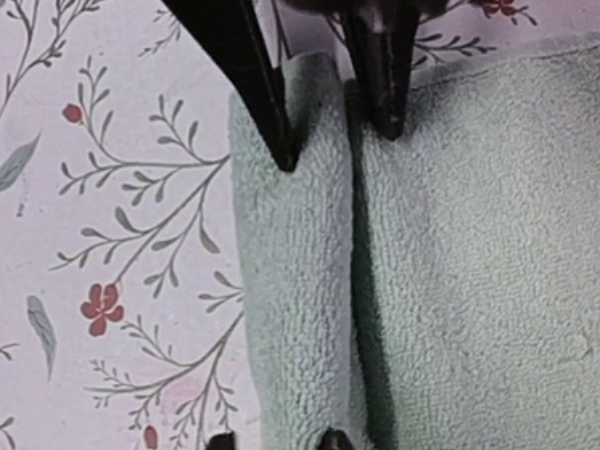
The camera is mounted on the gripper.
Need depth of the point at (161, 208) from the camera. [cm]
18.5
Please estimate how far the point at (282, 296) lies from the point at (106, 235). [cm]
8.2
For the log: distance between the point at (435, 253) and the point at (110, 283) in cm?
11.0
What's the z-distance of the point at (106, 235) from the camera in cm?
18.8
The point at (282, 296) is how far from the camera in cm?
13.8
